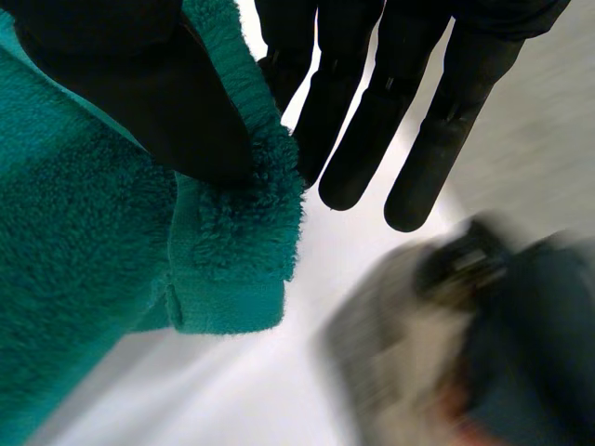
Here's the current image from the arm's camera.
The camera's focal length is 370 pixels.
(1) Give me the depth of pixel (407, 407).
Solution: roughly 240 millimeters
(2) Give me the depth of pixel (159, 346).
Solution: roughly 219 millimeters
(3) Give me the depth of pixel (483, 192).
Solution: roughly 586 millimeters
(4) Give me the depth of pixel (318, 430).
Solution: roughly 271 millimeters
(5) Give me the depth of pixel (540, 199).
Solution: roughly 542 millimeters
